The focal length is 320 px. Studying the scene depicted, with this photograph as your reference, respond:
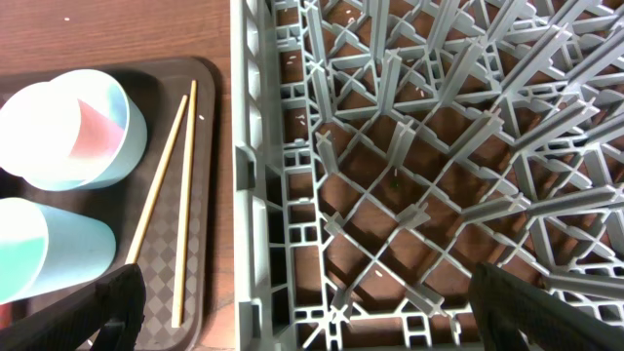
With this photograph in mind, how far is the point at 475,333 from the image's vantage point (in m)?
0.240

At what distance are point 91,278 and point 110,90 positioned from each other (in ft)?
0.583

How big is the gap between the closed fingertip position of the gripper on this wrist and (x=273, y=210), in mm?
168

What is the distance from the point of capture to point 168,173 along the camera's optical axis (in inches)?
12.40

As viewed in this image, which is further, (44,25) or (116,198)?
(44,25)

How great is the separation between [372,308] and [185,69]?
0.301m

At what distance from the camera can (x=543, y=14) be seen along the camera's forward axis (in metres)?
0.284

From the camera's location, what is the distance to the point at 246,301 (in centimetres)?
18.6

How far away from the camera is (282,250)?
268 millimetres

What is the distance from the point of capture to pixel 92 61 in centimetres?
36.7

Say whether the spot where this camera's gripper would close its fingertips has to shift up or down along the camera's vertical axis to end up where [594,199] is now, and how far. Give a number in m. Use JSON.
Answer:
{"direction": "up", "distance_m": 0.020}

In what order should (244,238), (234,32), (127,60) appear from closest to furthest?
1. (244,238)
2. (234,32)
3. (127,60)

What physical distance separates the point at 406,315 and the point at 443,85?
19.0 centimetres

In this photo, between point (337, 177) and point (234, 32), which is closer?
point (234, 32)

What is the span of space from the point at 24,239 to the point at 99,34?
24.7cm

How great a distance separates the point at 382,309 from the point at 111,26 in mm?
430

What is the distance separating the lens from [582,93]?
264 millimetres

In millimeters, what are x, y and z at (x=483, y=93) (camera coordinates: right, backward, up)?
(152, -274, 71)

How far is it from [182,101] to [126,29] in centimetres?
13.4

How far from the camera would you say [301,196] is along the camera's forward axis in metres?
0.289

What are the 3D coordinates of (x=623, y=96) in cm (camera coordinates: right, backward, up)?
(25.1, -25.1, 6.2)

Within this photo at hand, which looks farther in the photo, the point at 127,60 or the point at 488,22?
the point at 127,60

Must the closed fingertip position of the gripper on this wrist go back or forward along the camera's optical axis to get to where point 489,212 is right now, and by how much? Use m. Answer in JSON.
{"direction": "forward", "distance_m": 0.111}

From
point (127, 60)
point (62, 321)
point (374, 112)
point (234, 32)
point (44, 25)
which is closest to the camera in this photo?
point (62, 321)

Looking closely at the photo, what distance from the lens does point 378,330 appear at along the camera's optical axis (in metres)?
0.254

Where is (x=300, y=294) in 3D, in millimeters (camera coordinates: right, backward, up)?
(-7, -271, -104)

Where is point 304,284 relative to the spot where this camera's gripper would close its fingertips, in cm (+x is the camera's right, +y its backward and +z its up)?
(-0.4, -17.8, -6.0)
